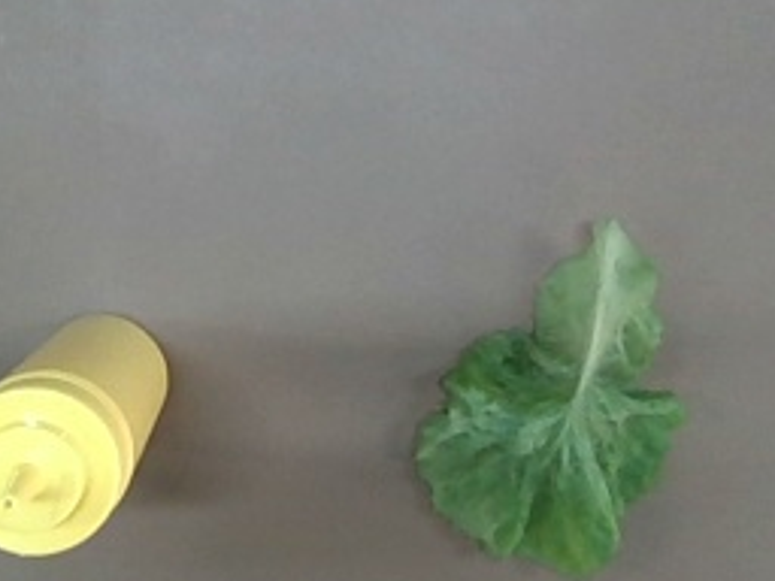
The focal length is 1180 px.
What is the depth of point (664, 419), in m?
0.562
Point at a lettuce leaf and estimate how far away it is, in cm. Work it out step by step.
Position in the image: (540, 449)
Edges: (484, 544), (644, 259)
Size in the image = sqrt((644 - 484)^2 + (544 - 259)^2) = 327 px
Actual size ≈ 15.8 cm
Depth = focal length * actual size / size in the image = 1180 * 15.8 / 327 = 57.0 cm
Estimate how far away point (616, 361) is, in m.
0.558
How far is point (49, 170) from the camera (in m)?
0.567
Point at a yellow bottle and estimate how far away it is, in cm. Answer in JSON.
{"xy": [49, 449], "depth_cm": 40.8}
